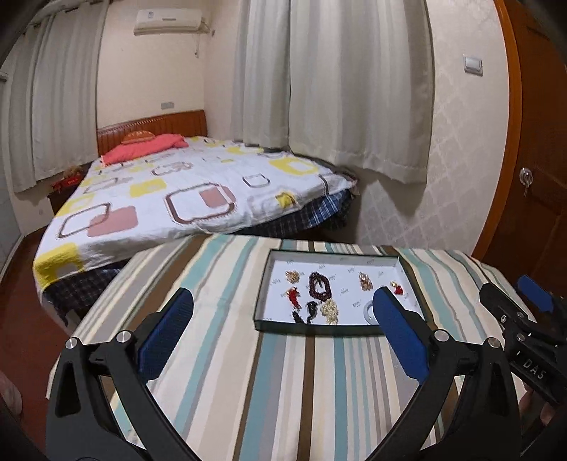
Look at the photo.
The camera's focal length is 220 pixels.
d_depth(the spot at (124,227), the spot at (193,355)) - 0.266 meters.
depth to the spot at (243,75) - 1.402 meters.
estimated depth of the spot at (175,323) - 0.087 meters.
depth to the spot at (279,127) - 1.325 meters.
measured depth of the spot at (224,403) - 0.231 meters.
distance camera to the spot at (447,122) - 0.644 meters.
